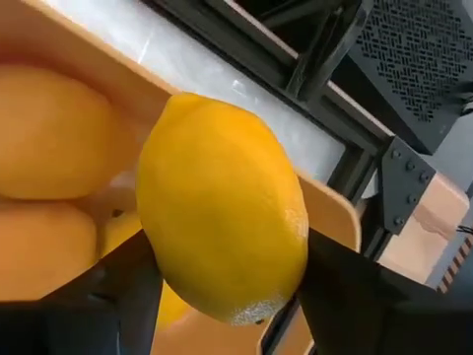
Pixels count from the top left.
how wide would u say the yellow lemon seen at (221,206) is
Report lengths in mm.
approx. 41 mm
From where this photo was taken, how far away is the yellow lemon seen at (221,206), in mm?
approx. 76 mm
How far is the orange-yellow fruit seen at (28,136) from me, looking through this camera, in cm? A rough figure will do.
approx. 13 cm
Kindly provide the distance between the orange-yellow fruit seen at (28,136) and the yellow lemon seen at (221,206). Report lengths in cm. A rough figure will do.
approx. 9 cm
